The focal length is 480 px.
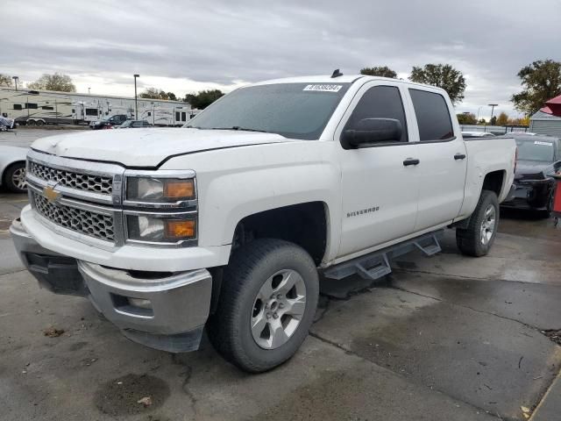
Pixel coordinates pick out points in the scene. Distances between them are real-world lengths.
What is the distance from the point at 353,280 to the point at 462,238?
1.83m

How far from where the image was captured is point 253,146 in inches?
116

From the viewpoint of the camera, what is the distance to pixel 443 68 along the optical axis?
53.7 meters

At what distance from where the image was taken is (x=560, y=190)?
6105 millimetres

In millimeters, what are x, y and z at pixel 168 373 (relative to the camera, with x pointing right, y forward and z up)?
(-752, 3242, -1094)

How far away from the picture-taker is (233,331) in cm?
289

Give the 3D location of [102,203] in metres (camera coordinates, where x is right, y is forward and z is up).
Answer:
(-0.97, 2.65, 0.04)

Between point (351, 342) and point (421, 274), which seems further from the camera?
point (421, 274)

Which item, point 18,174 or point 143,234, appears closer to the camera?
point 143,234

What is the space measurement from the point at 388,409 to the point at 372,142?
183 cm

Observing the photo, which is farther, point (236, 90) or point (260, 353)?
point (236, 90)

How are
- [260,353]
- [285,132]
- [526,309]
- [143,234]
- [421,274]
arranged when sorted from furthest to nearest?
[421,274]
[526,309]
[285,132]
[260,353]
[143,234]

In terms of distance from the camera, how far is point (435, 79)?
52938mm

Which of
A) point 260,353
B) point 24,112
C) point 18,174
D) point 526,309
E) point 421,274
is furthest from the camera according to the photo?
point 24,112

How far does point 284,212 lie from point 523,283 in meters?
3.30

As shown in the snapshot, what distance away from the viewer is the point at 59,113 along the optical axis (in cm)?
5556

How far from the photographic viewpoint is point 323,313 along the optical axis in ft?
14.0

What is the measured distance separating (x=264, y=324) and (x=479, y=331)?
1963mm

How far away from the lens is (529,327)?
4090 mm

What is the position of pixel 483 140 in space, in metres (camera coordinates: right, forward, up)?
(2.37, 5.63, 0.81)

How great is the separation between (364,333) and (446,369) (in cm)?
73

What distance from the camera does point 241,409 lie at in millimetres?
2848

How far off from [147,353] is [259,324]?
38.9 inches
